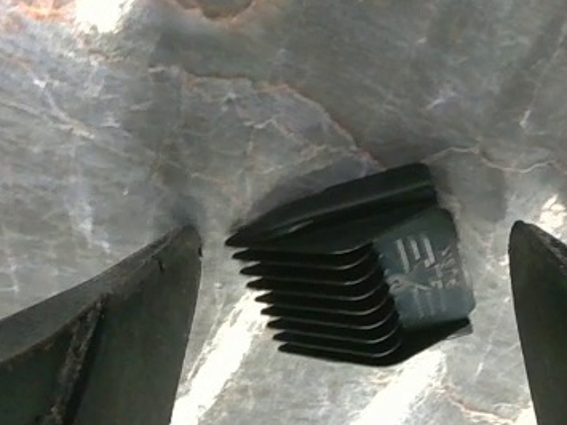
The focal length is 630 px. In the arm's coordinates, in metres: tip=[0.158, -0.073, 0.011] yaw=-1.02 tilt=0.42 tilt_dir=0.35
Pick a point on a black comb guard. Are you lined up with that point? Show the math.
Black comb guard: at (353, 269)
Going straight down, the gripper lands at: (353, 242)
Error right in the picture ≈ 0.000 m
Error up in the picture ≈ 0.001 m
Picture right, in the arm's axes = (cos(yaw), sin(yaw)) = (cos(-1.02), sin(-1.02)) = (0.523, -0.852)
Picture up, in the arm's axes = (-sin(yaw), cos(yaw)) = (0.852, 0.523)
Move = error right * picture right + error up * picture up = 0.000 * (0.523, -0.852) + 0.001 * (0.852, 0.523) = (0.001, 0.001) m
New position = tip + move = (0.158, -0.073) + (0.001, 0.001) = (0.159, -0.072) m
Distance to move = sqrt(0.001^2 + 0.001^2) = 0.001 m
Lined up (within 0.02 m)? 0.001 < 0.02, so yes
